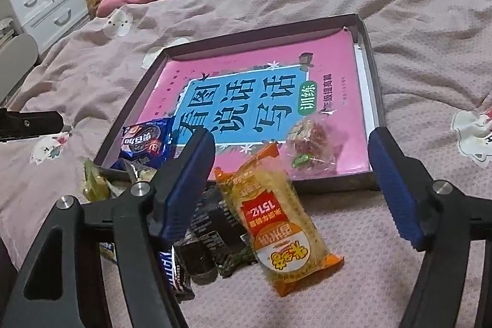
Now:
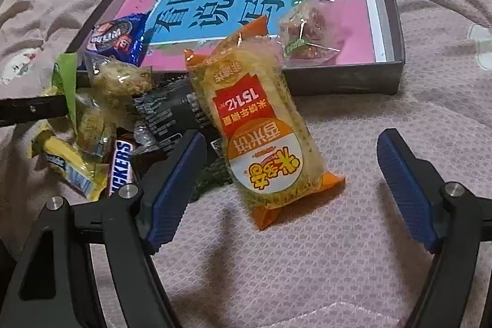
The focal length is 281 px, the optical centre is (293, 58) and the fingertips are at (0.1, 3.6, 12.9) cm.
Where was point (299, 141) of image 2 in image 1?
[306, 236]
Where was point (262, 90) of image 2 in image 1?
[277, 202]
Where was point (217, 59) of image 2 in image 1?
[242, 179]
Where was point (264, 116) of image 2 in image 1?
[280, 220]
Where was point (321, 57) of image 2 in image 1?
[322, 169]
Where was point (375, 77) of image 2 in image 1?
[365, 181]
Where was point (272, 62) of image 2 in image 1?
[283, 177]
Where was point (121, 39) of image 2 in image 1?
[152, 143]
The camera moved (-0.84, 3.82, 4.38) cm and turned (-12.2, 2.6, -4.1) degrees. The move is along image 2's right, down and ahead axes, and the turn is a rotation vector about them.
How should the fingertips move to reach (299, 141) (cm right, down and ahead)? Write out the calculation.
In image 1: (306, 236)
Lens distortion: too large to triangulate
Estimated depth: about 12.4 cm
Right of the camera: about 0.2 cm
Down from the camera: about 3.8 cm
From the fingertips = (right, down, depth) - fingertips = (0.2, 3.8, 12.4) - (0.1, 3.6, 12.9) = (0.1, 0.2, -0.5) cm
Between the fingers? yes
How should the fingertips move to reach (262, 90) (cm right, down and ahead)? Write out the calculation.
In image 1: (277, 202)
Lens distortion: too large to triangulate
Estimated depth: about 13.0 cm
Right of the camera = (x - centre x) * depth / focal length = (262 - 293) * 13.0 / 281 = -1.4 cm
Down from the camera = (y - centre y) * depth / focal length = (90 - 58) * 13.0 / 281 = 1.5 cm
From the fingertips = (right, down, depth) - fingertips = (-1.4, 1.5, 13.0) - (0.1, 3.6, 12.9) = (-1.5, -2.1, 0.1) cm
Between the fingers? no
